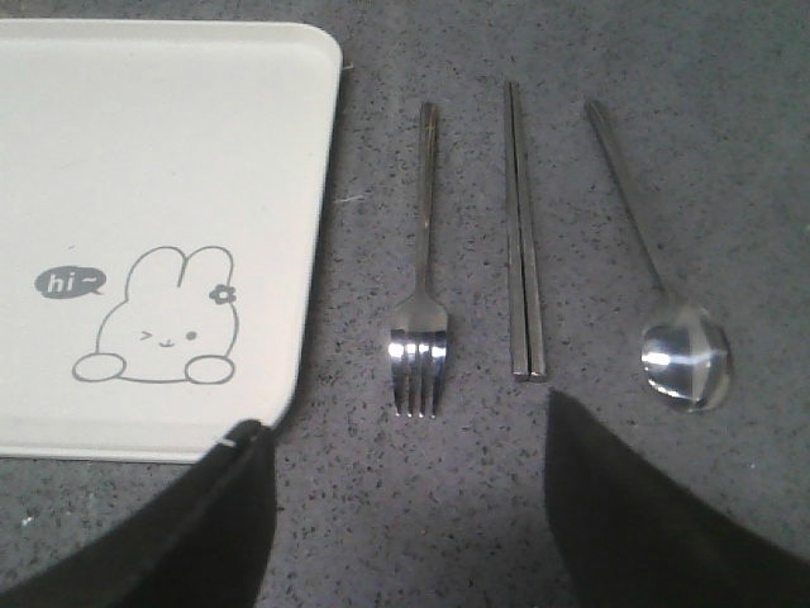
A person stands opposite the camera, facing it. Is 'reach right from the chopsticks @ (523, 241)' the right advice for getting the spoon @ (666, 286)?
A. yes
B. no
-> B. no
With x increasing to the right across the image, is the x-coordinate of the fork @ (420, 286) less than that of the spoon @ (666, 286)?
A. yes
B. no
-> A. yes
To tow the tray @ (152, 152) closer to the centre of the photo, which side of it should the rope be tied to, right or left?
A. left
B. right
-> B. right
